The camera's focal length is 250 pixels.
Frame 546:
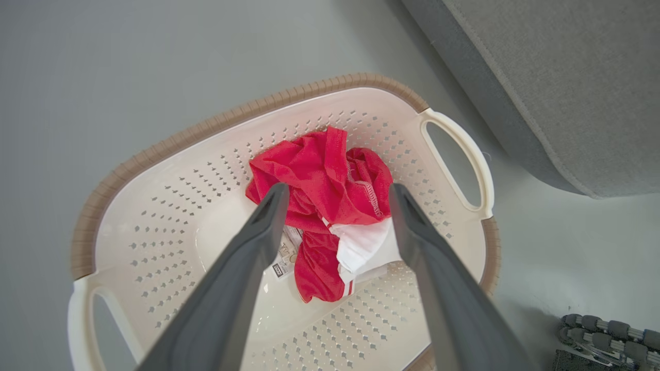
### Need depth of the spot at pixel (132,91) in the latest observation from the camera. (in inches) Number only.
10.7

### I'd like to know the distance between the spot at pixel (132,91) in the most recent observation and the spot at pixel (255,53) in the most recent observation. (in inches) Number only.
5.8

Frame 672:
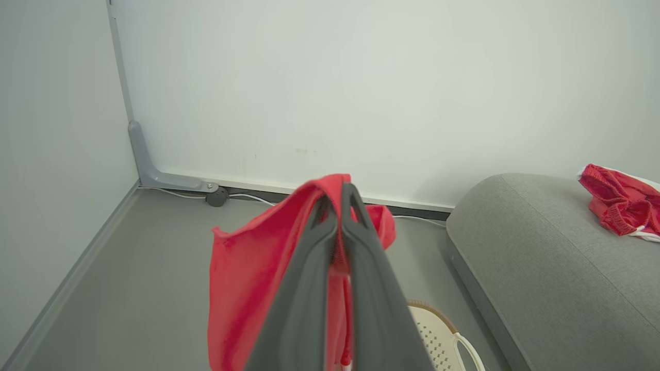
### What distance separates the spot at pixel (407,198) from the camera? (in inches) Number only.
32.6

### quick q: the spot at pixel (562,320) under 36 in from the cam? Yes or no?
Yes.

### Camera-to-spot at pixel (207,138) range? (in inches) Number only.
25.5

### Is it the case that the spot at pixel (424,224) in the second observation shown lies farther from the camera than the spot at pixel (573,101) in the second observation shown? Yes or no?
Yes.

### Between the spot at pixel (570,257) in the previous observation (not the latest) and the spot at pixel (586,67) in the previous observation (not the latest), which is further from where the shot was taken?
spot at pixel (570,257) in the previous observation (not the latest)

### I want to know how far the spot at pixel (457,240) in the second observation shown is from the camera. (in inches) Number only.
26.4

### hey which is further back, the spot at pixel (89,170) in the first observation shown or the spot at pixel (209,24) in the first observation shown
spot at pixel (209,24) in the first observation shown

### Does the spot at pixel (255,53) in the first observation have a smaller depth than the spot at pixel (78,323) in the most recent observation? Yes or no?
Yes.

